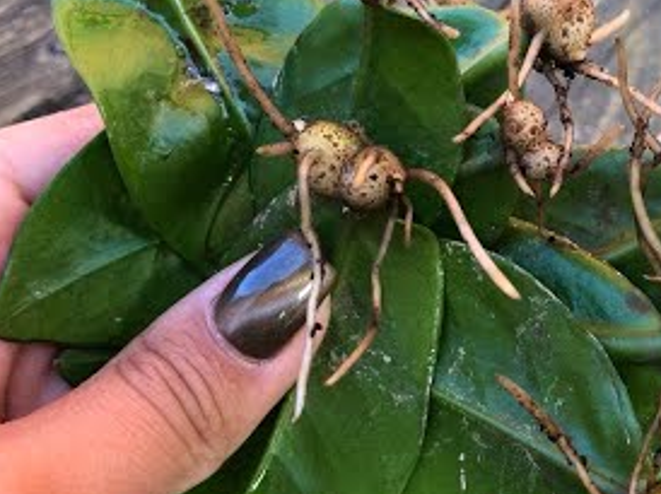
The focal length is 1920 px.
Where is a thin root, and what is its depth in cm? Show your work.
Position in the image: (312, 287)
Edges: (295, 420), (309, 155)
Size in pixels = sqrt((309 - 295)**2 + (420 - 155)**2) = 265 px
True size ~ 4.0 cm
Depth = focal length * true size / size in pixels = 1920 * 4.0 / 265 = 29.0 cm
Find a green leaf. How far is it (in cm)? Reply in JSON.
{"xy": [170, 51], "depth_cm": 32.0}
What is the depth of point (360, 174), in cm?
29.0
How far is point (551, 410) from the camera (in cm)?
29.9
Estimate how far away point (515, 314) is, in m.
0.305
